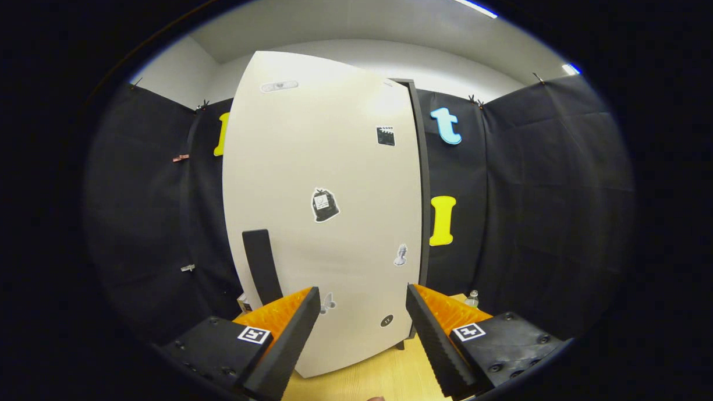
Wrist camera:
The surface at column 412, row 99 and the surface at column 460, row 246: which of them is farther from the lens?

surface at column 460, row 246

I want to know how far the surface at column 487, row 287 is from the camera. (in centimeters) Round it. Leave out the unit.

69

From the camera, how far is the surface at column 492, row 226, in centimeters? Round it. Leave out the unit.

72

If you measured straight from the surface at column 210, row 173 to the surface at column 492, row 226 with a ruler, what would you get, in centimeters? Round it. Leave out the unit.

137

What's the distance to the surface at column 462, row 120 from the camera position, in centimeters? Round it. Leave out the unit.

74

